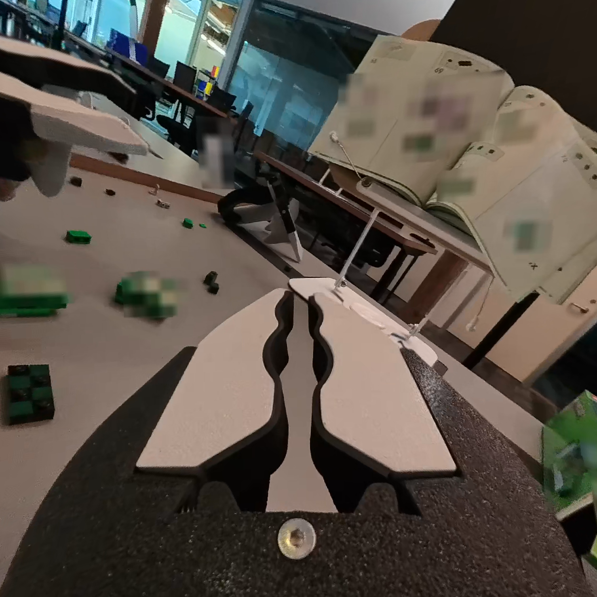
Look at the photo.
What's the range from the camera to pixel 282,67? The camera is separated from pixel 282,67 by 16.0 ft.
What distance separates pixel 573,181 from the camera? In camera coordinates, pixel 573,181 has a depth of 1.2 ft.
How far apart, point to point, are pixel 344,257 and pixel 573,181? The distance from pixel 344,257 to pixel 573,181 is 7.6 ft.
Can you tell if pixel 5,206 is closer to the camera than pixel 279,293? Answer yes or no. No
